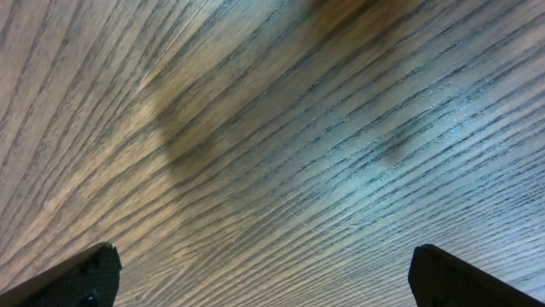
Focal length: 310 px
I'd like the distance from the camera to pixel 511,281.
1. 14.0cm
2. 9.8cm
1

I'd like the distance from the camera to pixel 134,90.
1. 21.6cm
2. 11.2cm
2

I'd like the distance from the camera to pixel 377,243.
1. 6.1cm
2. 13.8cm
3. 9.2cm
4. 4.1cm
2

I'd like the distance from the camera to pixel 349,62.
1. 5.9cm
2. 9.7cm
2

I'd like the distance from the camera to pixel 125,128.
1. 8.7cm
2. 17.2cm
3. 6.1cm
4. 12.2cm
4

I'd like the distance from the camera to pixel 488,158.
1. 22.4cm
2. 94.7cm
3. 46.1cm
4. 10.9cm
4

